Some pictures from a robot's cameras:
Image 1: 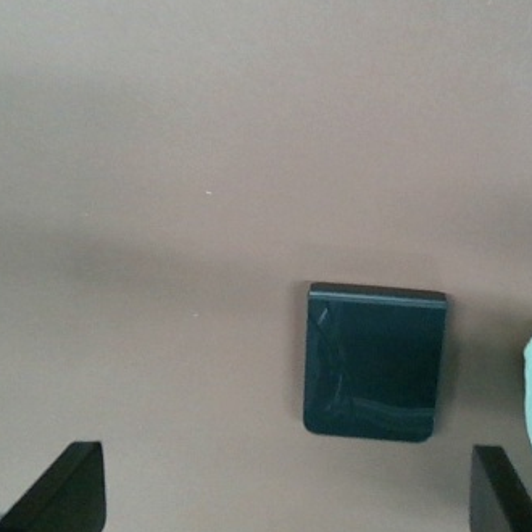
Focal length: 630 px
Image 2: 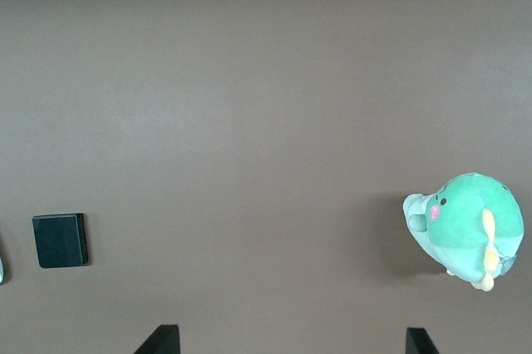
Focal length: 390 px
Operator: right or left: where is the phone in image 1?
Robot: right
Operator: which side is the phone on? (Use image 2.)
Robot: left
